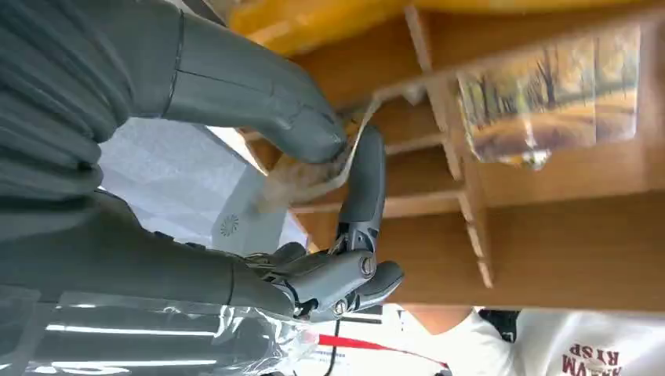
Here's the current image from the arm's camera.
Operator: Please compare point (x=521, y=352) and point (x=241, y=206) and say which is nearer to the camera.
(a) point (x=241, y=206)
(b) point (x=521, y=352)
Robot: (b) point (x=521, y=352)
Operator: how far away is point (x=241, y=206) from point (x=521, y=352)
(a) 209.0 cm
(b) 822.9 cm
(c) 105.3 cm
(d) 414.7 cm
Robot: (c) 105.3 cm
Operator: What's the depth of point (x=586, y=319) in this frame?
(a) 90.1 cm
(b) 41.5 cm
(c) 61.2 cm
Robot: (c) 61.2 cm
